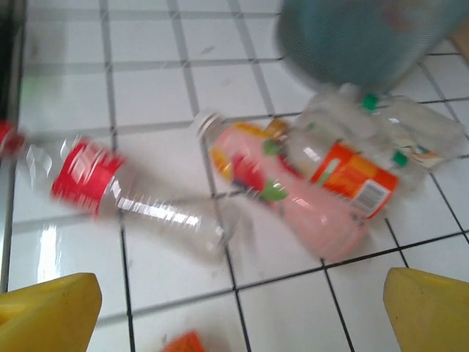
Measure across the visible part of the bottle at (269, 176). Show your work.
True size ≈ 20.6 cm
Opposite edges: (197, 116), (354, 247)
Size in the image = sqrt((354 - 197)^2 + (247 - 116)^2) = 204 px
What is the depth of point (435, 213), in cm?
36.6
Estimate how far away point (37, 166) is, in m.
0.254
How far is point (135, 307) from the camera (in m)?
0.263
